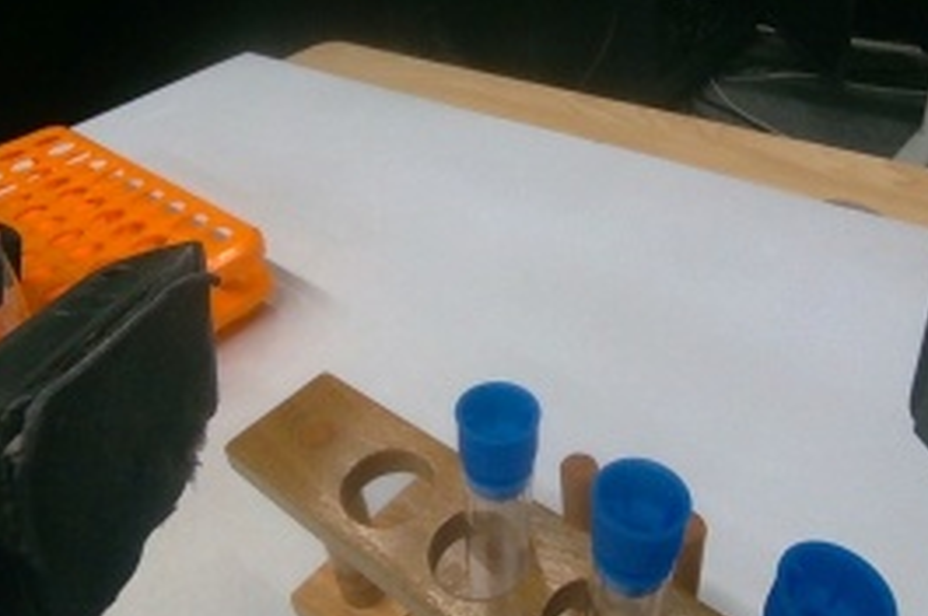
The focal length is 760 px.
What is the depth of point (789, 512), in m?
0.26
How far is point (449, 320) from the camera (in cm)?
36.5
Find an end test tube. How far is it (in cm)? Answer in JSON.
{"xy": [495, 407], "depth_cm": 14.8}
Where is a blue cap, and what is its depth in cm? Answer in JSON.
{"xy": [639, 495], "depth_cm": 12.9}
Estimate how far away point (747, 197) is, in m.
0.42
